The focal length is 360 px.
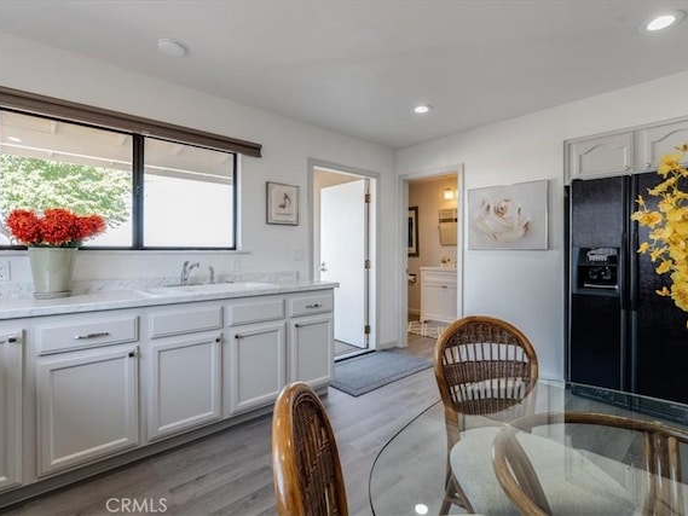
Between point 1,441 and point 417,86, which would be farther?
point 417,86

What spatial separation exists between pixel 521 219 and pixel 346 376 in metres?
2.25

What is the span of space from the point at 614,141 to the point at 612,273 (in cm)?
110

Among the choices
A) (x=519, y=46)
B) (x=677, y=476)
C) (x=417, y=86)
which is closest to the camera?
(x=677, y=476)

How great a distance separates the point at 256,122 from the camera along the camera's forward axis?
326 centimetres

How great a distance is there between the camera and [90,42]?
2.26m

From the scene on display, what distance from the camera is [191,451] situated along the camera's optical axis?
88.2 inches

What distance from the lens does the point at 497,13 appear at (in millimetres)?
1891

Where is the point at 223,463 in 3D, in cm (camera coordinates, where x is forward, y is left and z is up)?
(210, 69, -119)

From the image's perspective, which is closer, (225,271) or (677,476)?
(677,476)

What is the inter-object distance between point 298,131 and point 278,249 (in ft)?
3.91

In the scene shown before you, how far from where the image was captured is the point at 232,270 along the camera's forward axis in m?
3.12

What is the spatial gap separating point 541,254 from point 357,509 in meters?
2.61

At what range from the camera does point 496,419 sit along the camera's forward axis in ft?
5.19

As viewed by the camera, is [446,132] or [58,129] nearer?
[58,129]

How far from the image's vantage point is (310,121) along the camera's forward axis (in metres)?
3.56

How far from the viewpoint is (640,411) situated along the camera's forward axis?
1555mm

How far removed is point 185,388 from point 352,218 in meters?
2.81

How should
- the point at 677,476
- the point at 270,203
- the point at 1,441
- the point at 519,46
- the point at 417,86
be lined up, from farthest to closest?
the point at 270,203 → the point at 417,86 → the point at 519,46 → the point at 1,441 → the point at 677,476

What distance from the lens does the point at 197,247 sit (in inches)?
117

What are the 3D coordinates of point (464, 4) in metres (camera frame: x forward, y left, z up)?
(1.83, -0.63, 1.32)

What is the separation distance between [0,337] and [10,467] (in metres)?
0.60

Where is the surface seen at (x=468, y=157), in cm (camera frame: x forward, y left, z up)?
(376, -134, 107)
